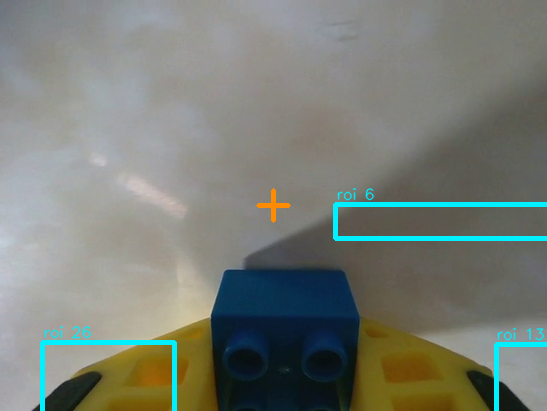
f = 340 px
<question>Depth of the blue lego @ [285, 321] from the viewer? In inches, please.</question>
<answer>Roughly 2.8 inches.</answer>
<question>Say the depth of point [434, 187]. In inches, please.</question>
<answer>Roughly 3.2 inches.</answer>
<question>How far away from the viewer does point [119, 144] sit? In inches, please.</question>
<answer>Roughly 3.2 inches.</answer>
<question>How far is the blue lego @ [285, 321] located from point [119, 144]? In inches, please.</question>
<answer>Roughly 2.2 inches.</answer>
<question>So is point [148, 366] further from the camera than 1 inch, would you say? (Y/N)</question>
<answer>Y.</answer>
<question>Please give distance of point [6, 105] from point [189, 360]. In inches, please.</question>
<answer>Roughly 2.8 inches.</answer>
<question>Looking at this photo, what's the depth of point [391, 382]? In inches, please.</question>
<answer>Roughly 2.6 inches.</answer>
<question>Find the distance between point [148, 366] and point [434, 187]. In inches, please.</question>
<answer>Roughly 3.0 inches.</answer>
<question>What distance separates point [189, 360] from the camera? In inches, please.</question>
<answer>Roughly 2.7 inches.</answer>
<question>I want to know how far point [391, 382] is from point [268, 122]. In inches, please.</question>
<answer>Roughly 2.4 inches.</answer>
